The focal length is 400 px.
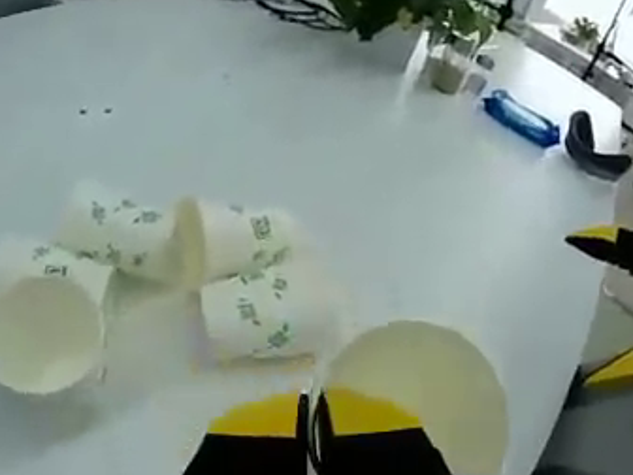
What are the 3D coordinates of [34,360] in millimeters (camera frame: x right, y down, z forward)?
(-154, 72, 173)

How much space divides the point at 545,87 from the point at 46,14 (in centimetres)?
144.9

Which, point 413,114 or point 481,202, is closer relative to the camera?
point 481,202

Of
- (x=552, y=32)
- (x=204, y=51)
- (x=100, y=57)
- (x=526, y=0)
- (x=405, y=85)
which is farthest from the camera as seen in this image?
(x=526, y=0)

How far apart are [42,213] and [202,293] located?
204 millimetres

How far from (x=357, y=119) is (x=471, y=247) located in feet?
0.856

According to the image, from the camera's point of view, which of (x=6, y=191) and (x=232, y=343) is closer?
(x=232, y=343)

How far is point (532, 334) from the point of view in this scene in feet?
1.164

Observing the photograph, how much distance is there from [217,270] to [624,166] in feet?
2.594

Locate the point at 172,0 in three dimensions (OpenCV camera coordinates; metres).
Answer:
(-0.364, -0.591, 0.830)

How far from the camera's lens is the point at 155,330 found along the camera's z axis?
10.87 inches

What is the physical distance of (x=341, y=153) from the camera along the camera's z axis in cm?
49.3

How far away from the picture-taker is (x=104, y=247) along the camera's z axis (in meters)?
0.253

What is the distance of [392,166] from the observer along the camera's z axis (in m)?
0.499

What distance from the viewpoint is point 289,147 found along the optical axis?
0.475m

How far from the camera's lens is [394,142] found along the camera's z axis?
1.791 feet

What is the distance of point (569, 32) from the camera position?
2.995 m

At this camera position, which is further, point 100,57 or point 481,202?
point 100,57

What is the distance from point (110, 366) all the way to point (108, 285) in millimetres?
60

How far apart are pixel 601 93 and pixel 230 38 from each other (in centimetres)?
304.3

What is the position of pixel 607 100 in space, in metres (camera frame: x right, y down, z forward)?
(1.326, -0.582, 1.369)

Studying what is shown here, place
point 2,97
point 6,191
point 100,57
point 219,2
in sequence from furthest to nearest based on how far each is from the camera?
point 219,2, point 100,57, point 2,97, point 6,191

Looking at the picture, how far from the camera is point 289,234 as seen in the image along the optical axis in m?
0.308
